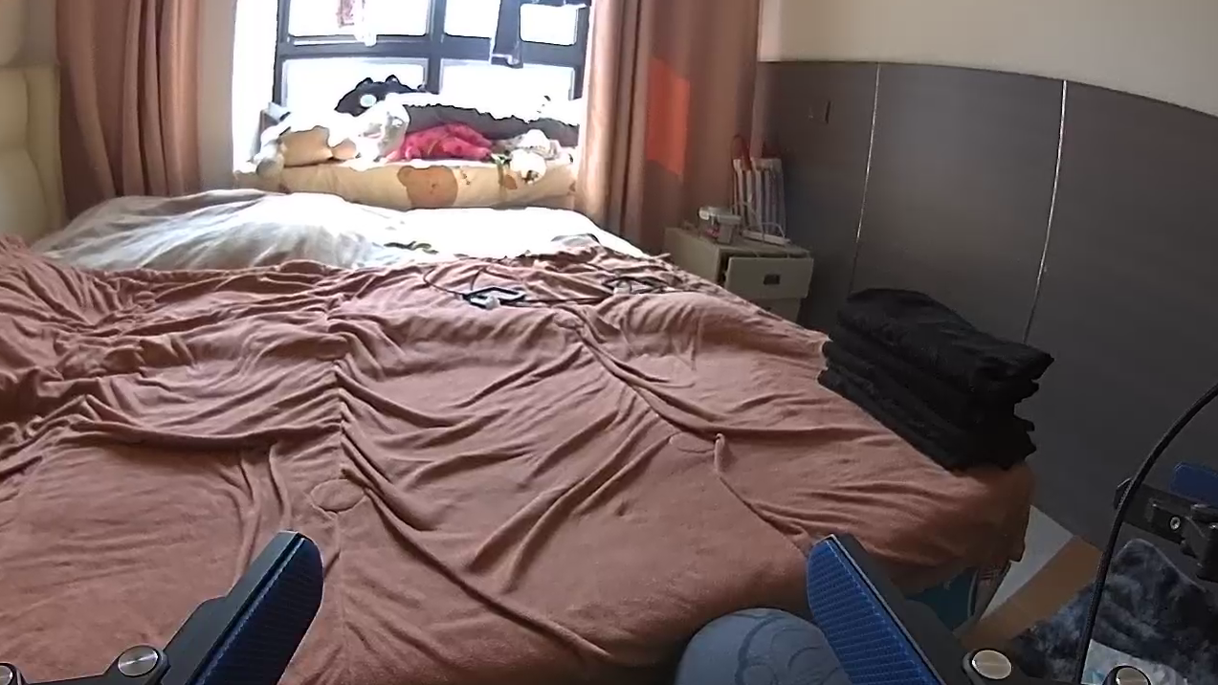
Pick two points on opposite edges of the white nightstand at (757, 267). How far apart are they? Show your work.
True size ≈ 53.7 cm
Endpoints: (667, 230), (808, 289)
Size in the image = √((808 − 667)² + (289 − 230)²) = 153 px
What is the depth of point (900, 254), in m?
1.539
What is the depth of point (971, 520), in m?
0.524
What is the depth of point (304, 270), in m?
1.122
